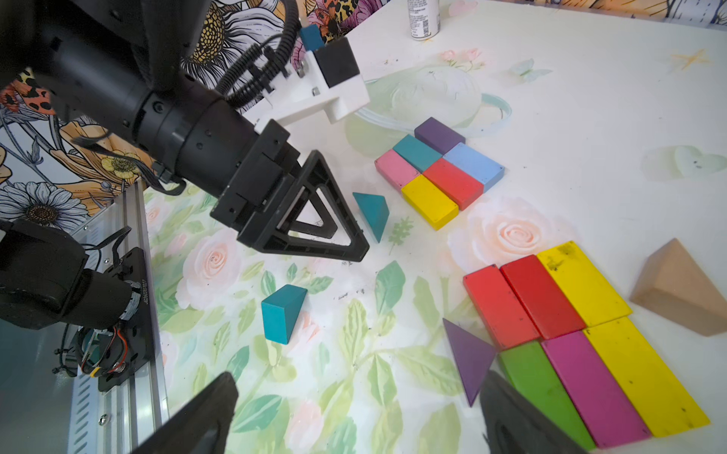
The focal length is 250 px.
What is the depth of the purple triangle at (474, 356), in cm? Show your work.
True size ≈ 2.9 cm
Edge pixels: (456, 363), (495, 350)
Size in pixels = √((495 - 456)² + (363 - 350)²) = 41 px
Distance = focal length · true size / size in pixels = 250 · 2.9 / 41 = 17.7 cm
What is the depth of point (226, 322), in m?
0.300
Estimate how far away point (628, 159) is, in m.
0.241
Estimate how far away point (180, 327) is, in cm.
32.0
